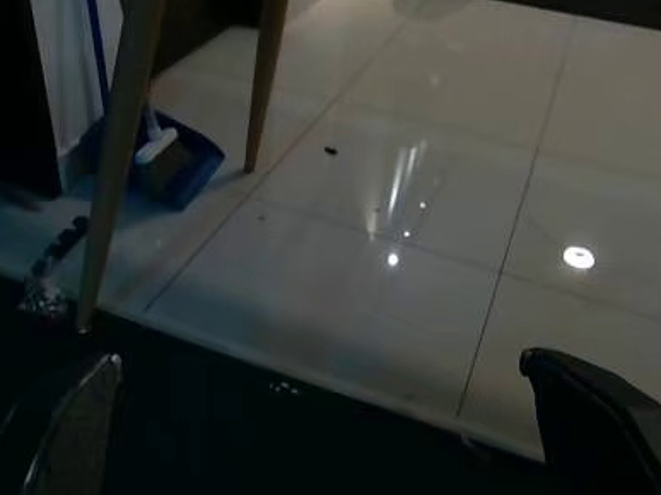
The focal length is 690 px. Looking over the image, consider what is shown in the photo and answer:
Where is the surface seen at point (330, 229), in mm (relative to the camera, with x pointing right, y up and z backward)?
(-2, 35, -1414)

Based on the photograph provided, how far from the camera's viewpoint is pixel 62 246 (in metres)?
1.258

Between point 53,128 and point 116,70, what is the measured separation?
51.3cm

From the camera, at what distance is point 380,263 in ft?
4.403

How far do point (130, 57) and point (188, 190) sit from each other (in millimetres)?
569

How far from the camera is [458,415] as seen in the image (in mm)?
1074

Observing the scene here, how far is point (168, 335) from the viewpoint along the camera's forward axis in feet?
3.717

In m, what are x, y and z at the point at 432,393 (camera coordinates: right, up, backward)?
(0.159, -0.230, -1.103)

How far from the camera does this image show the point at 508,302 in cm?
129.1

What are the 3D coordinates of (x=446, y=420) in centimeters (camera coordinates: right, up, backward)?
(17.4, -26.3, -106.1)

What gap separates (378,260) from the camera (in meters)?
1.351

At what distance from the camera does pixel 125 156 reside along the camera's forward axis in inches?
37.79

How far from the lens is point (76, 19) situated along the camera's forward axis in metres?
1.299

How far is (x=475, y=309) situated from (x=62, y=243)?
0.768 meters

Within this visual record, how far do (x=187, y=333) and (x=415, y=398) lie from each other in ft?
1.270

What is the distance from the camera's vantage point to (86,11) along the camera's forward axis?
4.324 ft
